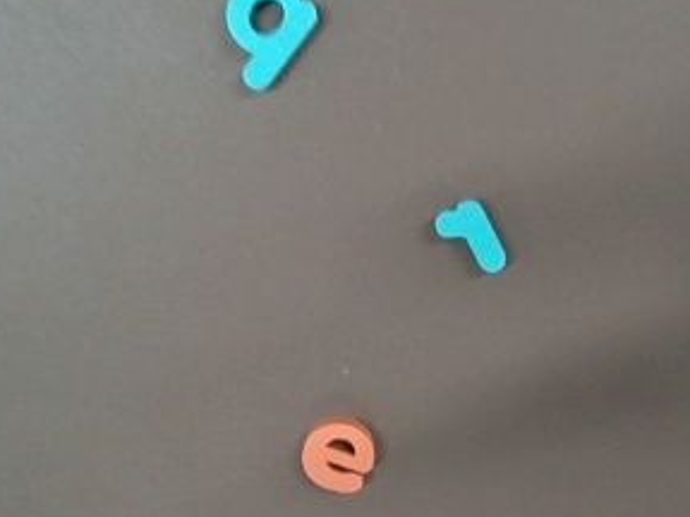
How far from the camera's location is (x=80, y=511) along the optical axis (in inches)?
13.25

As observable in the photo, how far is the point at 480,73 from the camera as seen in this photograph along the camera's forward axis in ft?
1.005

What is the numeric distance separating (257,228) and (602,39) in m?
0.129

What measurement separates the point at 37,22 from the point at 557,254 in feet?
0.600

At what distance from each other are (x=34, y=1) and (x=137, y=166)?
5.8 centimetres

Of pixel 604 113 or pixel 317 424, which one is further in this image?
pixel 317 424

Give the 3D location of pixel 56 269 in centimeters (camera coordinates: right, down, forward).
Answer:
(-9.6, 0.4, 32.2)

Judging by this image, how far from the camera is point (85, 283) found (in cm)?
32.2

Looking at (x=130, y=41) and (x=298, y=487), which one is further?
(x=298, y=487)

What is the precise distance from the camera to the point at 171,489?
0.334 m

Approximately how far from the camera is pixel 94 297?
0.323 meters

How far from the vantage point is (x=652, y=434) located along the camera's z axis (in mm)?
325

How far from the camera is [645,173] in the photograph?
1.015 ft

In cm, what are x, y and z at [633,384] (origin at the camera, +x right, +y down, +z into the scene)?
(10.3, 4.5, 32.2)

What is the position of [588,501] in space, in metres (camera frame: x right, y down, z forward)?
(0.090, 0.090, 0.330)

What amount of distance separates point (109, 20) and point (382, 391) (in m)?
0.150

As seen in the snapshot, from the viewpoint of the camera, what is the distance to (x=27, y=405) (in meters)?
0.330

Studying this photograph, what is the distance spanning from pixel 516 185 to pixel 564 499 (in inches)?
4.60

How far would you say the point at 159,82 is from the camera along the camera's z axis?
31.0cm

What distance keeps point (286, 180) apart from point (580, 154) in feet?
0.323
